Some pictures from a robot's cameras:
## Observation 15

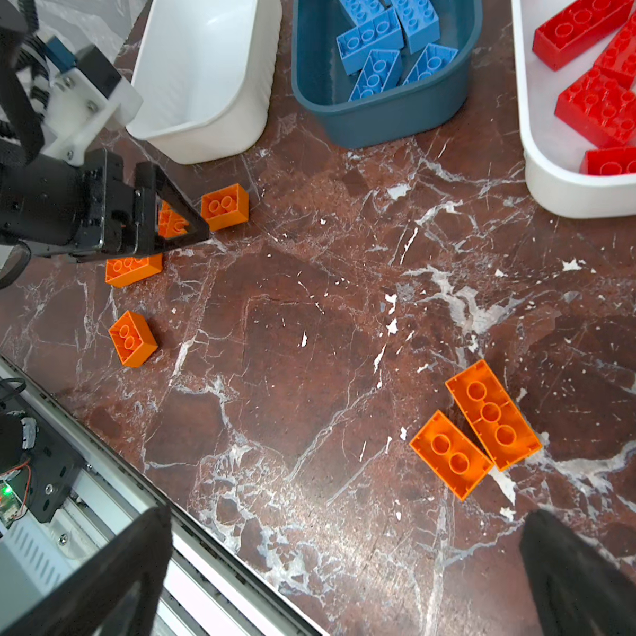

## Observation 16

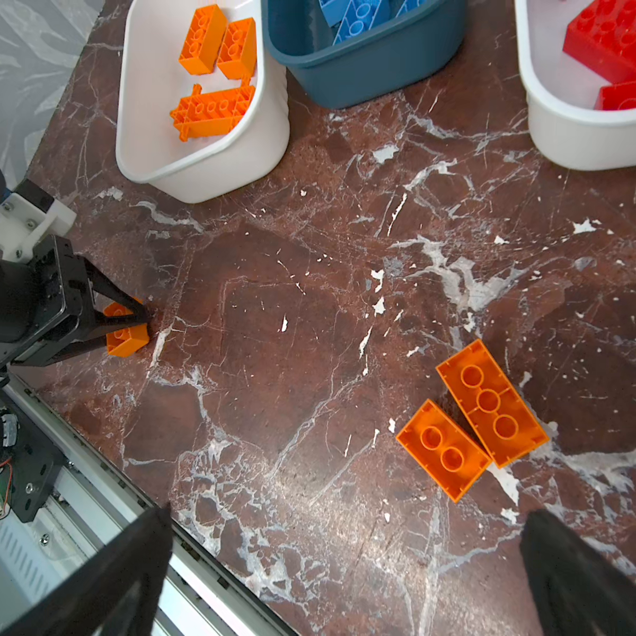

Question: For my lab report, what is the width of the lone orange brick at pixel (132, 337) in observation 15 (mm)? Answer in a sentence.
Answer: The lone orange brick at pixel (132, 337) in observation 15 has a width of 43 mm.

